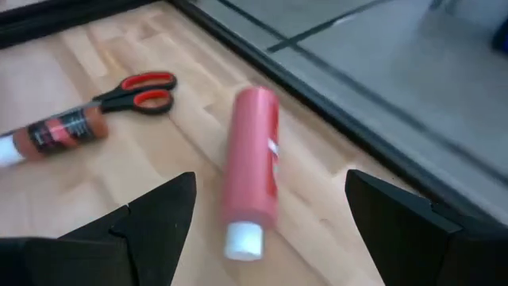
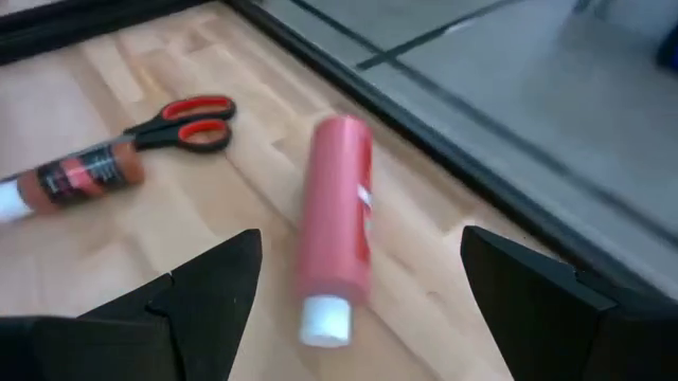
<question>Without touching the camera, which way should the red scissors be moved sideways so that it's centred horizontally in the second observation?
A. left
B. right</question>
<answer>B.</answer>
